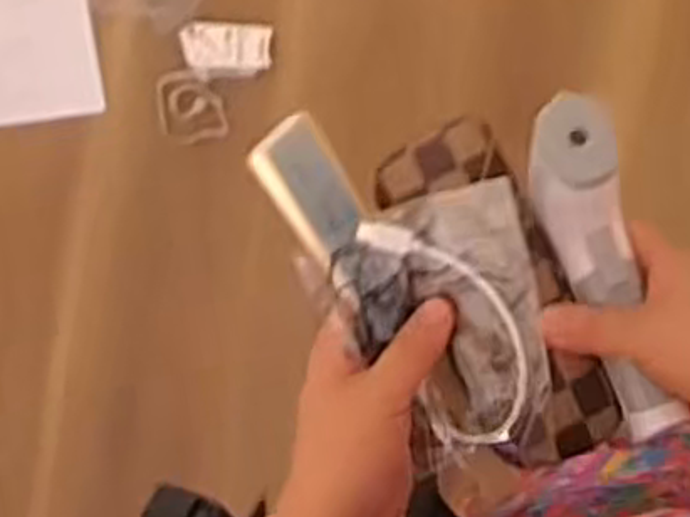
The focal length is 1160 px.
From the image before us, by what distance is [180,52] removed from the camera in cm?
140.5

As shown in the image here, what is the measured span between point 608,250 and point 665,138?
100.3cm

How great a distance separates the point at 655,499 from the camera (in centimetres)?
52.6

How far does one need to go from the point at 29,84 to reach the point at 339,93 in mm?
365

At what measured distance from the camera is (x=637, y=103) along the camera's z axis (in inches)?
56.30

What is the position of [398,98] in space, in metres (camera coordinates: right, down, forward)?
(0.066, -0.189, 1.394)

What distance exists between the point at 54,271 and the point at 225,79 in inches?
11.72

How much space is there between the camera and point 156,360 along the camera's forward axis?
137.5 cm

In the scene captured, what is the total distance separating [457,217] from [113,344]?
957 mm

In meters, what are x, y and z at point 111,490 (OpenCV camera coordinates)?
(-0.270, 0.272, 1.374)

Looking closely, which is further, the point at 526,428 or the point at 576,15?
the point at 576,15

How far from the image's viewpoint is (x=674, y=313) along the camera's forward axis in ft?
1.54

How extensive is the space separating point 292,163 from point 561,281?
0.13 m

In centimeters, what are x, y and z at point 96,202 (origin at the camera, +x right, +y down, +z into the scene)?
(-28.5, -6.3, 139.2)

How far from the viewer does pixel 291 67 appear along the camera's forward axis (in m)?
1.39

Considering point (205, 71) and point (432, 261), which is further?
point (205, 71)

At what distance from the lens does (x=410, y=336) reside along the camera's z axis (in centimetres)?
49.1

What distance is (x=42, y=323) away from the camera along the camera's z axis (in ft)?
4.54

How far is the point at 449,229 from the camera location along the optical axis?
0.48m

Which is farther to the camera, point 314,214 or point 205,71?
point 205,71

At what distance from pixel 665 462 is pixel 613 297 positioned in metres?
0.15
